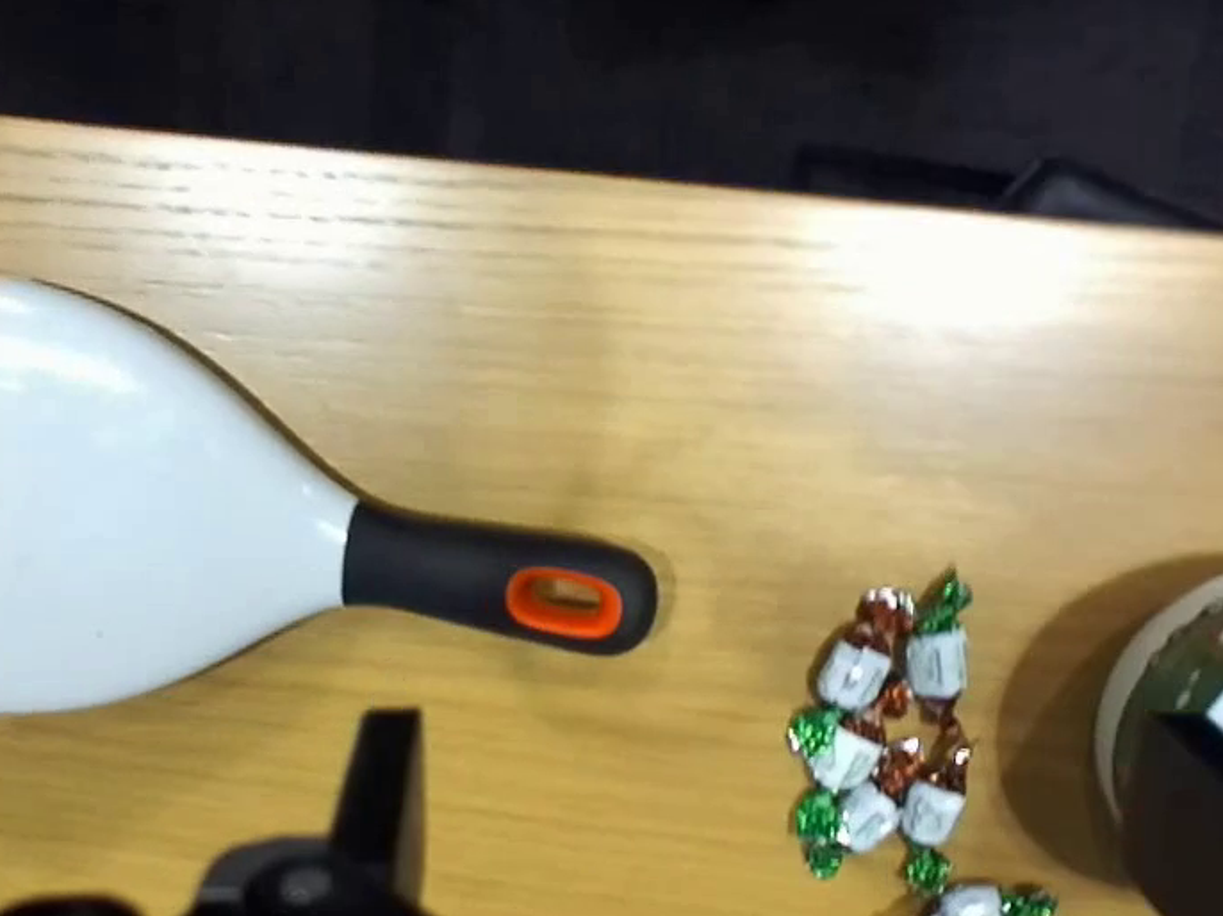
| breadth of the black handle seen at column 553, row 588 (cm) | 3 |
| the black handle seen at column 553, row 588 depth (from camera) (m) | 0.42 |
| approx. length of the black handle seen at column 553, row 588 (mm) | 100 |
